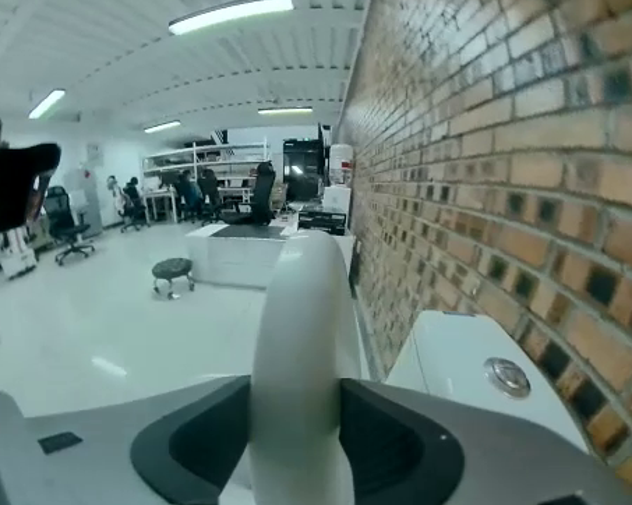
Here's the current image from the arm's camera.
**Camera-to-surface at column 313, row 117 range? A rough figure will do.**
4.7 m

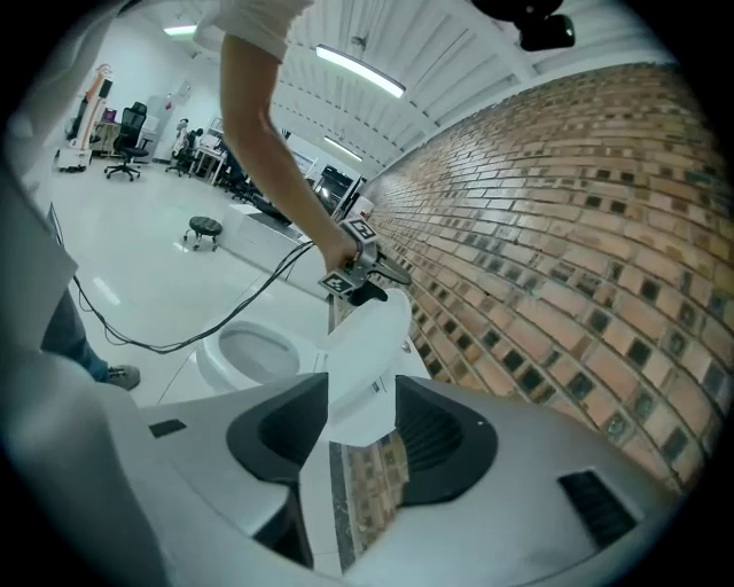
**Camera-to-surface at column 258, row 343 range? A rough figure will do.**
0.6 m

